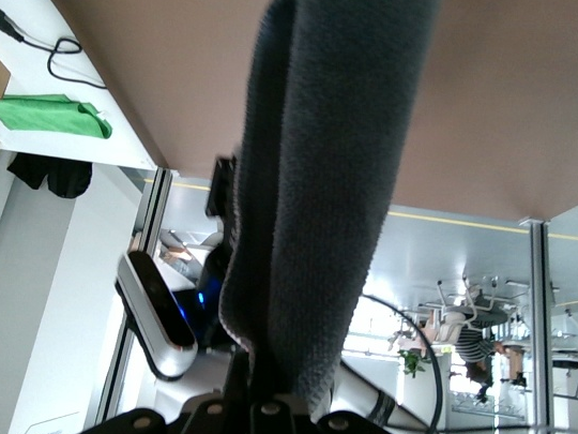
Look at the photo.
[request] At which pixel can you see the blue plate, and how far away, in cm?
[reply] I can't find the blue plate in this picture.
[request] Does the point at (35, 183) fall at a range of less than 140cm from the camera? Reply YES or NO.
[reply] NO.
[request] Compute the depth of the point at (305, 272) in camera coordinates.
[reply] About 14.0cm.
